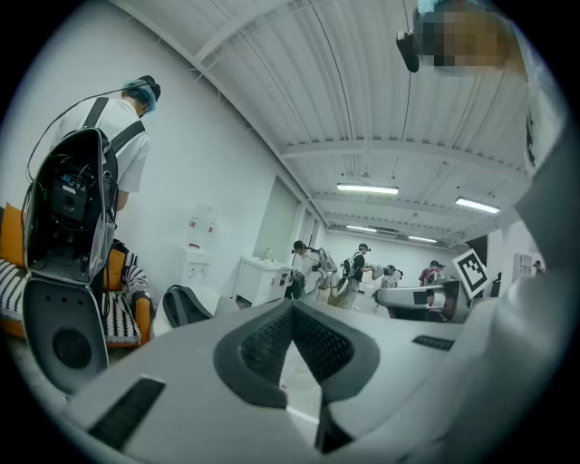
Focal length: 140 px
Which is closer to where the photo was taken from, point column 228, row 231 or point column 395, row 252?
point column 228, row 231
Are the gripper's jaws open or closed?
Closed or nearly closed
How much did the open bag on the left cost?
I can't tell what the bag cost from a photo.
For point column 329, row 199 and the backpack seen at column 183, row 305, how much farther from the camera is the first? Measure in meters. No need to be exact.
3.0
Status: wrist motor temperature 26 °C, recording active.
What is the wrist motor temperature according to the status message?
26 °C
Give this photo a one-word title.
Workroom
